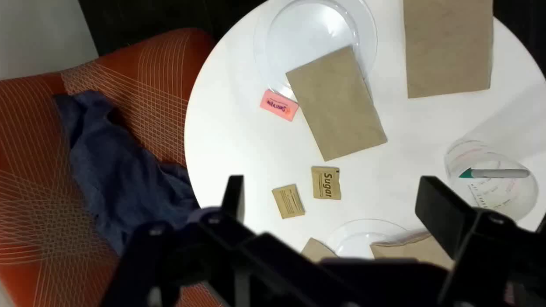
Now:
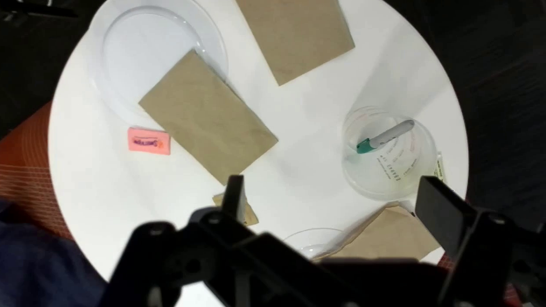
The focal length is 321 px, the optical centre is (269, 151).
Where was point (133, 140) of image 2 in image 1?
[267, 100]
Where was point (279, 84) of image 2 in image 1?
[409, 96]
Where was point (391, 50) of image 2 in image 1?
[520, 102]
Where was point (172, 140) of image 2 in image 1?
[299, 111]
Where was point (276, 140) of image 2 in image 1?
[386, 140]
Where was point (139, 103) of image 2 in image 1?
[286, 73]
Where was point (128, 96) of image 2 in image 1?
[279, 65]
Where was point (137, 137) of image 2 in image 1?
[271, 99]
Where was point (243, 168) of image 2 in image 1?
[348, 153]
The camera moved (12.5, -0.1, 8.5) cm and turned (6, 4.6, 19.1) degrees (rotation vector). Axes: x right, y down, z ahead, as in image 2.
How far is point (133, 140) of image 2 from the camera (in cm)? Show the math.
Match in image 1: (267, 100)
Lens distortion: small
Without the rotation = (267, 100) rotated by (-6, -4.6, -19.1) degrees = (231, 141)
Parallax in x = 231 − 133 = 98 px
Pixels from centre = 231 − 269 = -38 px
Depth = (focal length × move right − pixels from centre × move ahead) / parallax = (321 × 12.5 − (-38) × 8.5) / 98 = (4012.5 − (-323)) / 98 = 4335.5 / 98 = 44.2 cm
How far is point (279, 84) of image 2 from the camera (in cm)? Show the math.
Match in image 1: (409, 96)
Lens distortion: small
Without the rotation = (409, 96) rotated by (-6, -4.6, -19.1) degrees = (359, 94)
Parallax in x = 359 − 279 = 80 px
Pixels from centre = 359 − 269 = 90 px
Depth = (focal length × move right − pixels from centre × move ahead) / parallax = (321 × 12.5 − 90 × 8.5) / 80 = (4012.5 − 765) / 80 = 3247.5 / 80 = 40.6 cm
